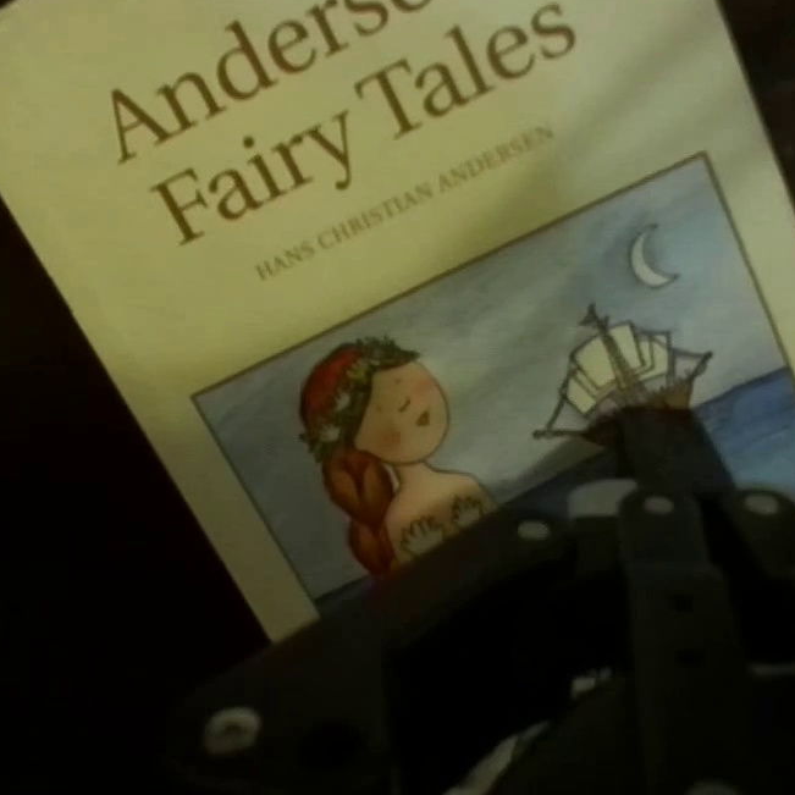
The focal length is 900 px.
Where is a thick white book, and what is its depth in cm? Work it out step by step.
Location: (370, 143)
Opposite edges: (107, 370), (762, 126)
Size in pixels = √((762 − 107)² + (370 − 126)²) = 699 px
Real size ≈ 13.8 cm
Distance from the camera = focal length × real size ÷ size in pixels = 900 × 13.8 ÷ 699 = 17.8 cm
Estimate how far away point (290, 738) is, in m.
0.082
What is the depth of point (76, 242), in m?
0.176
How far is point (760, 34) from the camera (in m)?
0.167
